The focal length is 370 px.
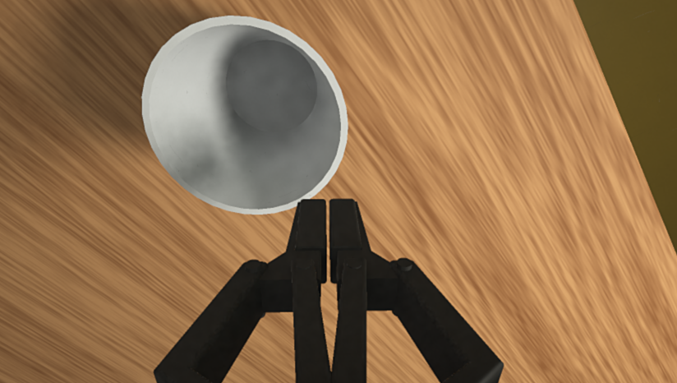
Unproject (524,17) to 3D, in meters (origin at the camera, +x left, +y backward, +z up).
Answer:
(-0.106, -0.212, 0.099)

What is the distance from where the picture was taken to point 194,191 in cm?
17.4

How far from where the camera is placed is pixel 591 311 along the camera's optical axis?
323 mm

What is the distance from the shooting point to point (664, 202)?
118.3cm

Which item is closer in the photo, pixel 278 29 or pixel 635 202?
pixel 278 29

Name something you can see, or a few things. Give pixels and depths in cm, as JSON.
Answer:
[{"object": "cup", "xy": [244, 115], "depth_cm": 23.3}]

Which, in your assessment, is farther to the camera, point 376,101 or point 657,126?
point 657,126

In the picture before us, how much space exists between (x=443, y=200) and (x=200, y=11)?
0.648ft

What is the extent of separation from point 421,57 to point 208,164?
0.14 m

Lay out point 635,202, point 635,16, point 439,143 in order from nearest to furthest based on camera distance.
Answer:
point 439,143, point 635,202, point 635,16

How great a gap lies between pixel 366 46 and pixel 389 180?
0.09 m

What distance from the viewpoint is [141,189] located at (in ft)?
0.86

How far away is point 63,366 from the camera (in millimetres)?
351

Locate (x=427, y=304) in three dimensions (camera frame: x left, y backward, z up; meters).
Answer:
(-0.023, -0.097, -0.030)

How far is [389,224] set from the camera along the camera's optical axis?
10.95 inches

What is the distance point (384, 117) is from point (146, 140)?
15.8 cm

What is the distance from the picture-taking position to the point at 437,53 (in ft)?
0.72

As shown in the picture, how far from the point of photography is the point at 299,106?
23.1 cm
